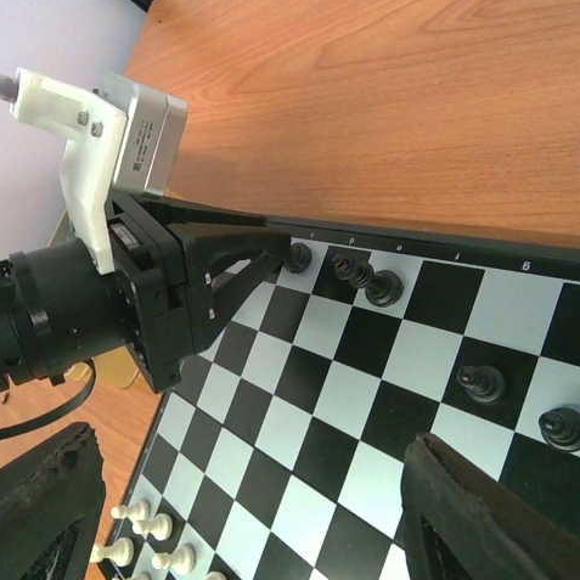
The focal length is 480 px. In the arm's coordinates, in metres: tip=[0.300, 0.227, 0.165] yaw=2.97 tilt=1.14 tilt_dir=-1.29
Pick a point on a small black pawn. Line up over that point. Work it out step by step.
Small black pawn: at (482, 382)
Spot straight below the gripper: (500, 485)
Offset right in the picture ≈ 0.006 m, ignoring height (the point only appears left of the landing spot because of the viewpoint)
Offset up in the picture ≈ 0.037 m
Picture right, in the arm's axes = (cos(yaw), sin(yaw)) = (cos(2.97), sin(2.97)) = (-0.985, 0.171)
Picture up, in the arm's axes = (-sin(yaw), cos(yaw)) = (-0.171, -0.985)
Move = offset right · picture right + offset up · picture up = 0.006 · (-0.985, 0.171) + 0.037 · (-0.171, -0.985) = (-0.012, -0.035) m
Target = tip + move = (0.300, 0.227) + (-0.012, -0.035) = (0.288, 0.192) m
Distance to move = √((-0.012)² + (-0.035)²) = 0.037 m
Lined up before the move (within 0.02 m)? 0.037 ≥ 0.02, so no
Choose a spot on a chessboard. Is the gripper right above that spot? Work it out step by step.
Chessboard: at (272, 455)
Spot straight below the gripper: (500, 485)
Offset right in the picture ≈ -0.119 m
Offset up in the picture ≈ 0.022 m
Picture right, in the arm's axes = (cos(yaw), sin(yaw)) = (cos(2.97), sin(2.97)) = (-0.985, 0.171)
Picture up, in the arm's axes = (-sin(yaw), cos(yaw)) = (-0.171, -0.985)
Move = offset right · picture right + offset up · picture up = -0.119 · (-0.985, 0.171) + 0.022 · (-0.171, -0.985) = (0.113, -0.042) m
Target = tip + move = (0.300, 0.227) + (0.113, -0.042) = (0.413, 0.185) m
Distance to move = √(0.113² + (-0.042)²) = 0.121 m
Lined up (within 0.02 m)? 0.121 ≥ 0.02, so no
